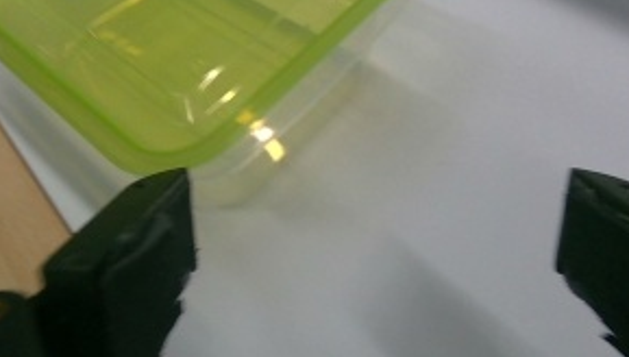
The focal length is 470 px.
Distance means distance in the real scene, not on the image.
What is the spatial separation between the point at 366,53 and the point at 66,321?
16.2 cm

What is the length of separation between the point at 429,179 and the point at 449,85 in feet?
0.14

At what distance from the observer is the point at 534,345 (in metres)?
0.14

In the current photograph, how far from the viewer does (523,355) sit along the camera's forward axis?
134mm

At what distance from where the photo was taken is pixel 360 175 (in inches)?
6.73

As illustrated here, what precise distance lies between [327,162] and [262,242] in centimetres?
3.8

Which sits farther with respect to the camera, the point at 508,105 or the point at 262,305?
the point at 508,105

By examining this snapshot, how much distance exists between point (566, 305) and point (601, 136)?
0.211ft

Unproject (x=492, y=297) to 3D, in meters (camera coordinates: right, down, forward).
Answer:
(0.055, 0.036, 0.143)

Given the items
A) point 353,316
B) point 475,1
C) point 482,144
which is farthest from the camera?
point 475,1

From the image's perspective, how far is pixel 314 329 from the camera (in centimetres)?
14.7

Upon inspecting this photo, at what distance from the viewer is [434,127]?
6.91 inches

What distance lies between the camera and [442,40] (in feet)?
0.64

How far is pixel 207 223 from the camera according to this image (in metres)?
0.17

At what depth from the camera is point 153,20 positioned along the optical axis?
0.22 metres

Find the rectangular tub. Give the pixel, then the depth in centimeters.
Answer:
[168, 27], 21.7 centimeters

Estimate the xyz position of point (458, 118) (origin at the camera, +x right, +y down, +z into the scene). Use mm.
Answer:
(54, -23, 176)

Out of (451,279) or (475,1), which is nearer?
(451,279)
